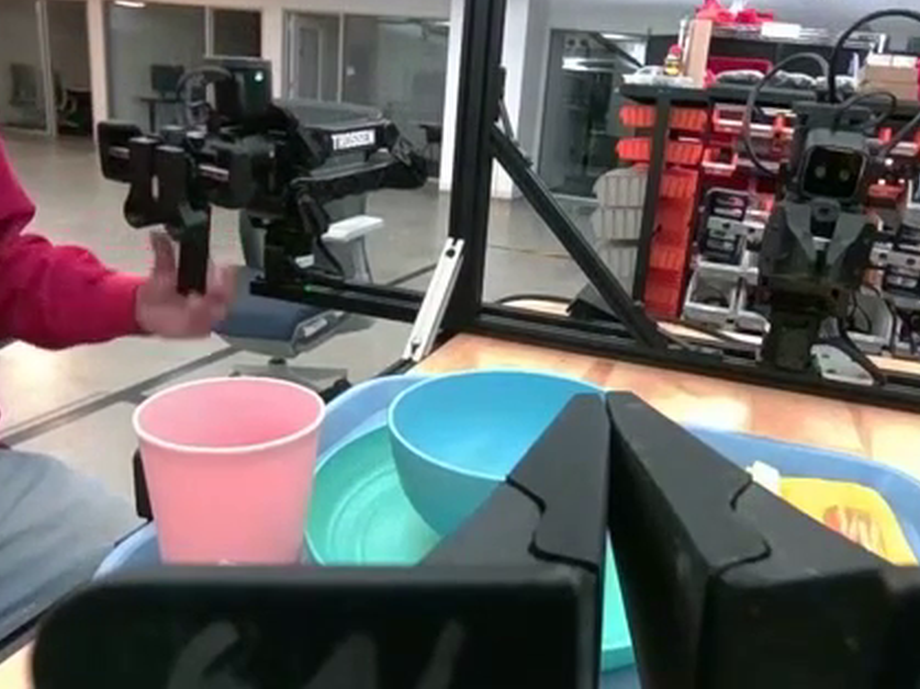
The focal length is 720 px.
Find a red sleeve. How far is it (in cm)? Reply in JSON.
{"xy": [47, 297], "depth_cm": 62.0}
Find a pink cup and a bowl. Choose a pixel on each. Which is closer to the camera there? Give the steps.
Pink cup: at (227, 428), depth ≈ 35.0 cm
Bowl: at (470, 415), depth ≈ 47.9 cm
Comparison: 35.0 < 47.9
Answer: pink cup
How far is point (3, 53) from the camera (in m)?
4.838
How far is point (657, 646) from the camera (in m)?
0.077
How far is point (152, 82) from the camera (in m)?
4.838
